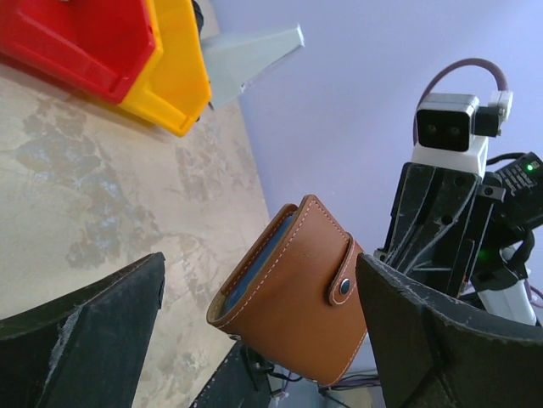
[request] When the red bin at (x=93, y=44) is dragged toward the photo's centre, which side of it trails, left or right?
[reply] left
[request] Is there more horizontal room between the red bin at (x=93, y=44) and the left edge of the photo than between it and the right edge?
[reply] no
